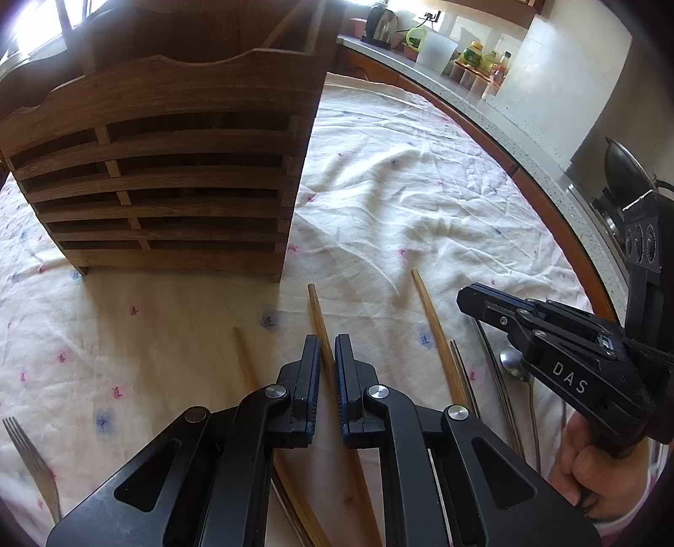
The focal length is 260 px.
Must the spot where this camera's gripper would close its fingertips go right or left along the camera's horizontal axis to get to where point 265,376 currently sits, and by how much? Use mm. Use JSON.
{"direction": "left", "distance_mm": 28}

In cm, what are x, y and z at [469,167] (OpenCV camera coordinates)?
(20.7, -15.5, 30.6)

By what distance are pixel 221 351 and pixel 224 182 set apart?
80 millimetres

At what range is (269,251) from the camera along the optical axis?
4.92 inches

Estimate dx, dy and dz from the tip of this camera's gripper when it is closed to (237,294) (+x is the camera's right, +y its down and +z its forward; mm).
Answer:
(-47, -25, 6)

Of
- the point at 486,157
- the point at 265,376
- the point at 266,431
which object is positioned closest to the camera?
the point at 266,431

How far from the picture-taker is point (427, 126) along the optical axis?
35.1 cm

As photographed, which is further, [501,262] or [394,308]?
[501,262]

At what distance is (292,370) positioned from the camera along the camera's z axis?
9.7cm

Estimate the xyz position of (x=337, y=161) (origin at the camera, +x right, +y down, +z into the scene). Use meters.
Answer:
(0.012, -0.106, 0.224)

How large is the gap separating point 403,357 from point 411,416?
76 mm

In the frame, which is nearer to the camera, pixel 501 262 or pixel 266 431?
pixel 266 431

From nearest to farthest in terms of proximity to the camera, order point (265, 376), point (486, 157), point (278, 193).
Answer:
point (278, 193), point (265, 376), point (486, 157)

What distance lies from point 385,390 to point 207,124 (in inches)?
4.03

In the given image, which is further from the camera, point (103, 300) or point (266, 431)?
point (103, 300)

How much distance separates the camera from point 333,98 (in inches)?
12.59

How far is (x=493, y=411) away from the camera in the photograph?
0.422 ft

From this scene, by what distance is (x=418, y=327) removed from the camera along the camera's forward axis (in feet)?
0.50

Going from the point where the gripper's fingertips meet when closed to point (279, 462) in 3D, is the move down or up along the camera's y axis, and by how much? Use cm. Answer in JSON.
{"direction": "down", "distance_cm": 5.1}

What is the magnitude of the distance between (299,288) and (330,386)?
57 mm

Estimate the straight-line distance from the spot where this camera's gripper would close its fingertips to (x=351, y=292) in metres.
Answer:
0.04

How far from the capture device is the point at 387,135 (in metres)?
0.29

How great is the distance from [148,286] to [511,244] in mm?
325

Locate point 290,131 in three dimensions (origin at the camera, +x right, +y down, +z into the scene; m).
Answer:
(-0.011, -0.046, 0.073)

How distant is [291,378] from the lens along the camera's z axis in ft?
0.30

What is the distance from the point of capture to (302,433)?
6.3 cm

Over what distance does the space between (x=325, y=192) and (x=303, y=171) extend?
3.0 cm
